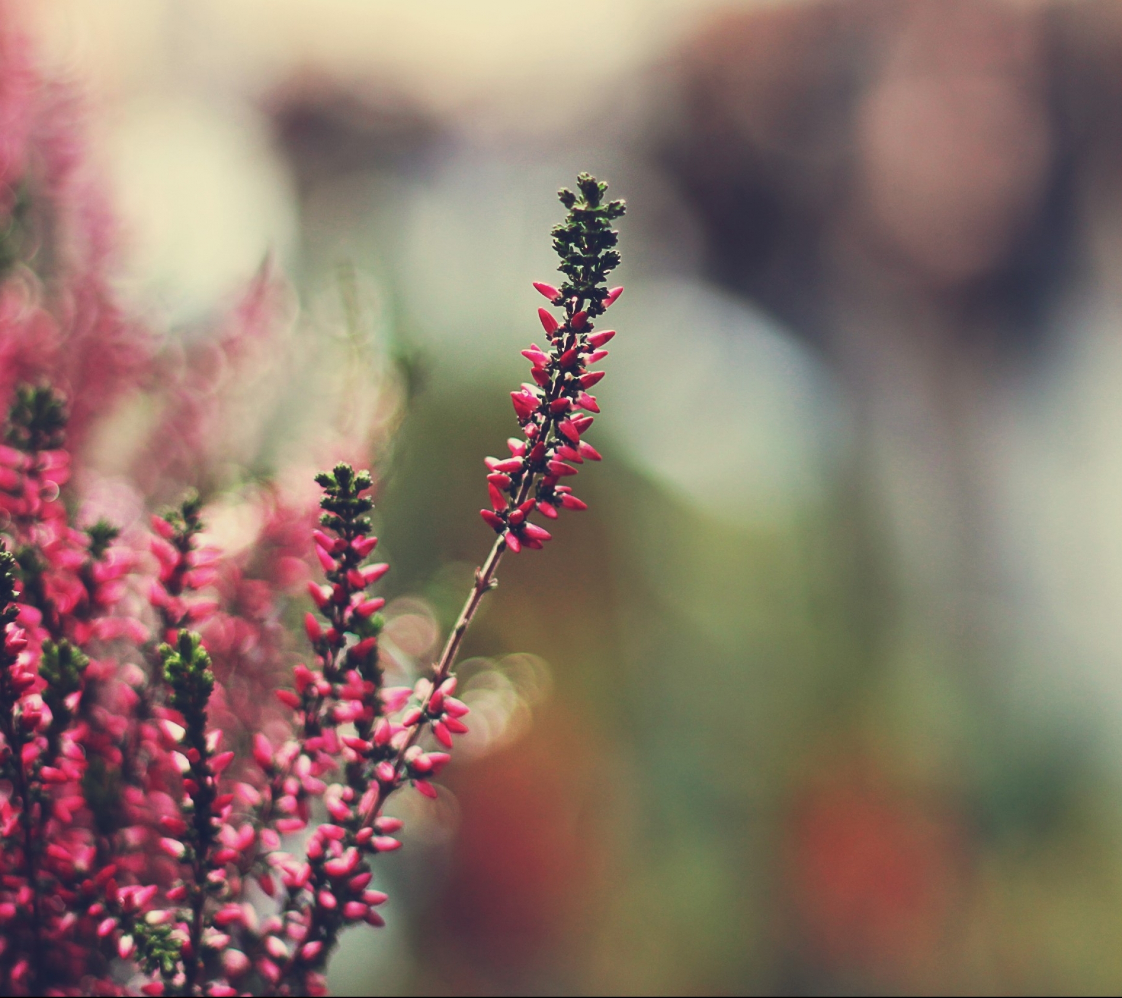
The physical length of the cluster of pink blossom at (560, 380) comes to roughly 5 centimeters.
